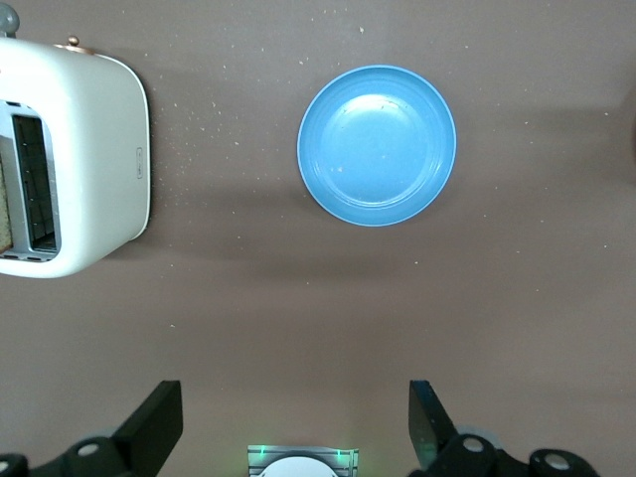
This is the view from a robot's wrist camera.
> Shifting the gripper to the camera's right: is that moving closer to the cream toaster near (89, 159)?
no
> If this image were rotated 180 degrees, which side of the gripper would the cream toaster near (89, 159) be on, right or left?
right
